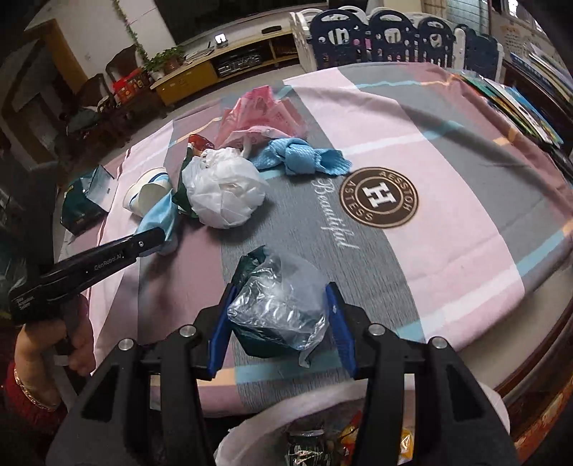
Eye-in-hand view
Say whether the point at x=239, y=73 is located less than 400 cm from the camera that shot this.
Yes.
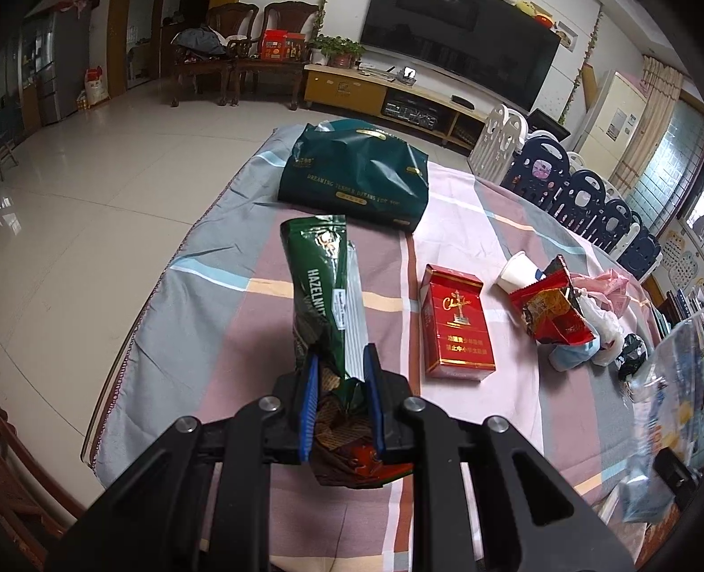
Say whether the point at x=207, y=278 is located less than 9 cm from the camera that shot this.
No.
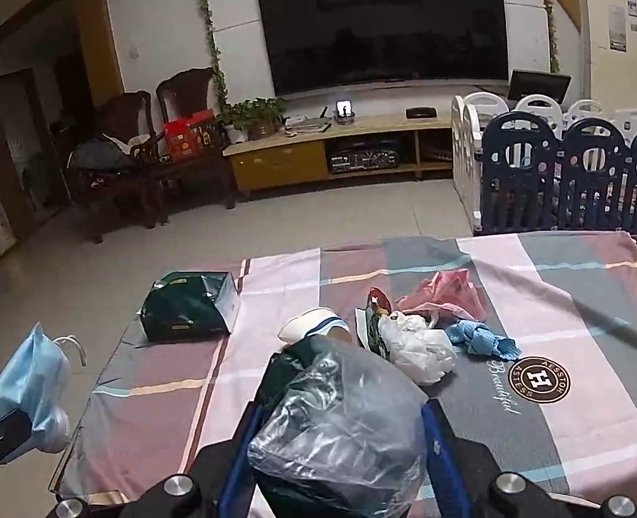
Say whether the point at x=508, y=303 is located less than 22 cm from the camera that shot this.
No.
